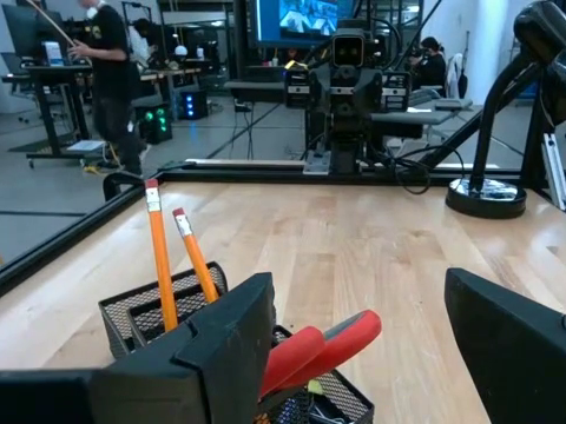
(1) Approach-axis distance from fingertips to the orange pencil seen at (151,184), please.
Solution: Approx. 13.8 cm
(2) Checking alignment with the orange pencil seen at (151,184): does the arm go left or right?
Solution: Left
